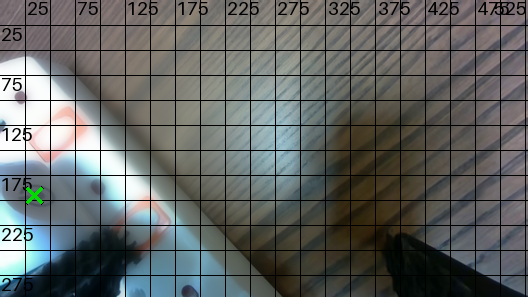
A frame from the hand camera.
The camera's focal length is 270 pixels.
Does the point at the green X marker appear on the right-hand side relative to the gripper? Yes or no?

No

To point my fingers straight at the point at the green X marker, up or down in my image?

up

